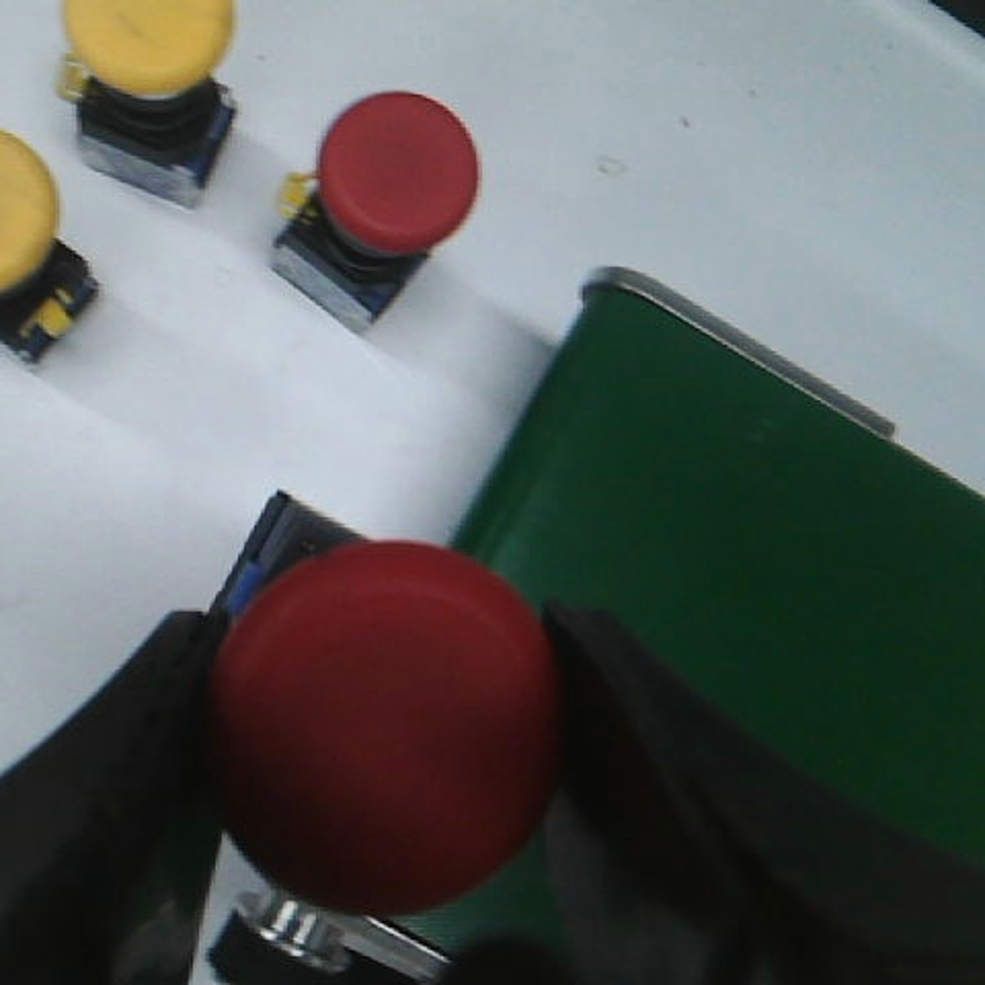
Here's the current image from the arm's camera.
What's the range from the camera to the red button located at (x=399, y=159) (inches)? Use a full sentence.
The red button located at (x=399, y=159) sits 9.0 in from the camera.
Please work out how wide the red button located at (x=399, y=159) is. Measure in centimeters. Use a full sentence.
The real-world width of the red button located at (x=399, y=159) is close to 3.6 cm.
